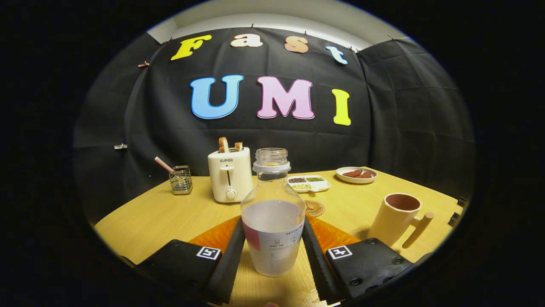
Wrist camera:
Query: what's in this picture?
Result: A gripper's two jaws are around a clear bottle on a wooden table, with a white toaster, a brown mug, a plate and other items nearby, in front of a black backdrop with colorful letters reading "Fast UMI".
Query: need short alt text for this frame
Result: Fisheye view of a gripper at a bottle on a tabletop, with "Fast UMI" letters behind.
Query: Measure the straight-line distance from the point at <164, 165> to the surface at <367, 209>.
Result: About 632mm.
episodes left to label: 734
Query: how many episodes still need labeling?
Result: 734 episodes
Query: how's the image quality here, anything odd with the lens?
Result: It's a fisheye view with heavy black vignetting around the edges, but the scene is lit well enough to make out.
